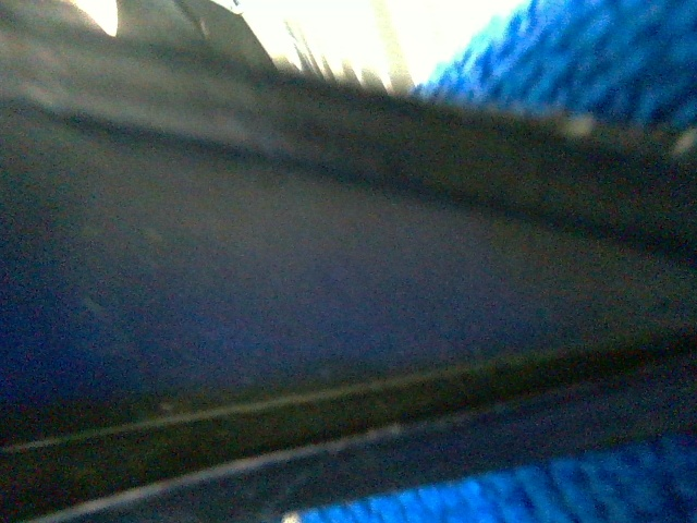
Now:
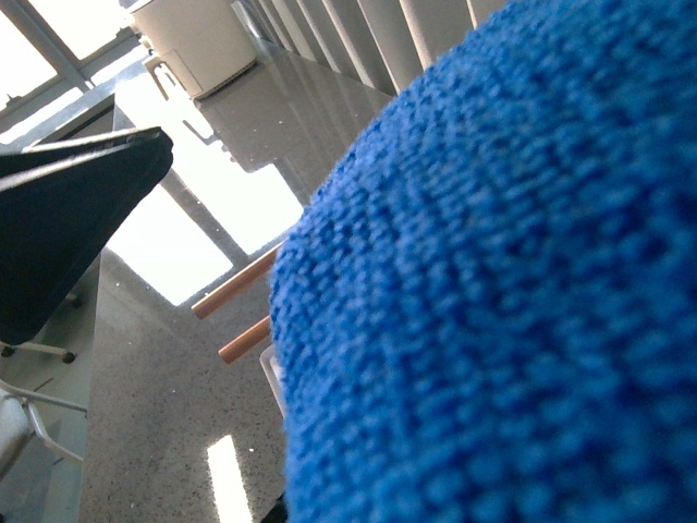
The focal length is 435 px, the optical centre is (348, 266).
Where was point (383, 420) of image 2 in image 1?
moved
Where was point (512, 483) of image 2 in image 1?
on the gripper
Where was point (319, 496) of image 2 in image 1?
on the gripper
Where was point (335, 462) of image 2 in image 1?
on the gripper
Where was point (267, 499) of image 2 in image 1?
out of view
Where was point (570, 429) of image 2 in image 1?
moved
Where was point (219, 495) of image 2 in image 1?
out of view
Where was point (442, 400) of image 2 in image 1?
on the gripper
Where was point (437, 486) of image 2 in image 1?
on the gripper
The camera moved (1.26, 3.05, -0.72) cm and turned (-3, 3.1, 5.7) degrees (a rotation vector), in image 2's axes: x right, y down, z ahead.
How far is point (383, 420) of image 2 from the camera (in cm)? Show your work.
In image 1: it moved, so can't triangulate
Depth ≈ 5.0 cm
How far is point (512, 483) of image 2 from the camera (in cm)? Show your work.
In image 1: it moves with the camera, so can't triangulate
Depth ≈ 4.2 cm
